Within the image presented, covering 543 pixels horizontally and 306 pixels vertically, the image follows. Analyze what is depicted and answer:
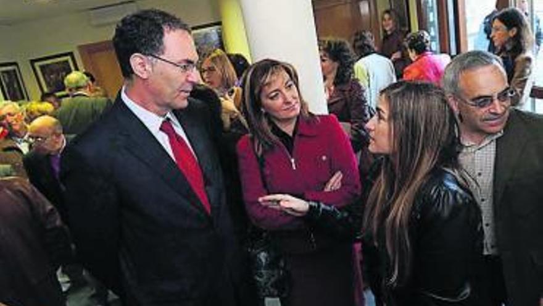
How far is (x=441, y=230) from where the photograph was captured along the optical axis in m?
1.23

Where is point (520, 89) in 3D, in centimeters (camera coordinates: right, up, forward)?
(164, 42, 290)

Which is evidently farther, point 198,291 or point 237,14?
point 237,14

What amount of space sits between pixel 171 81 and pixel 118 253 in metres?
0.62

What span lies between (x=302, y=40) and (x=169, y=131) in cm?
87

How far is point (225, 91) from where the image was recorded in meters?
2.77

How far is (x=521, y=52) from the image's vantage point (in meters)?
2.97

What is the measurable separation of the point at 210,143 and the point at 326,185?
1.59ft

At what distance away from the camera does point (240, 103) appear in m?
2.11

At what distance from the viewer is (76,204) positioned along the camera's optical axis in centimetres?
139

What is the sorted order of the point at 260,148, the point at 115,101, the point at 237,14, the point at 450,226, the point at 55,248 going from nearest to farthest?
1. the point at 450,226
2. the point at 115,101
3. the point at 260,148
4. the point at 55,248
5. the point at 237,14

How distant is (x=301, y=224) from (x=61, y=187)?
5.64ft

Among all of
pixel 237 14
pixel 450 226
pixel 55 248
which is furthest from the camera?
pixel 237 14

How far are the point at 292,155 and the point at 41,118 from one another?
1737mm

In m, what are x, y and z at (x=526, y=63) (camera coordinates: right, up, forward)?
(1.68, 0.58, 2.90)

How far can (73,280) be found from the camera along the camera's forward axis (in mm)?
3381

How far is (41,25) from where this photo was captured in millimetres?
7719

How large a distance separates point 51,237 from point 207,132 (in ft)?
3.26

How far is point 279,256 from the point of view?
181 centimetres

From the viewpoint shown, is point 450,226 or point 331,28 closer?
point 450,226

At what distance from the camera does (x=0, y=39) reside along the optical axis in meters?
7.51

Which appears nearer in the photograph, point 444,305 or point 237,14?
point 444,305

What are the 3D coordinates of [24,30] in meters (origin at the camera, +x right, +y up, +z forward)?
(-4.34, 2.15, 7.75)
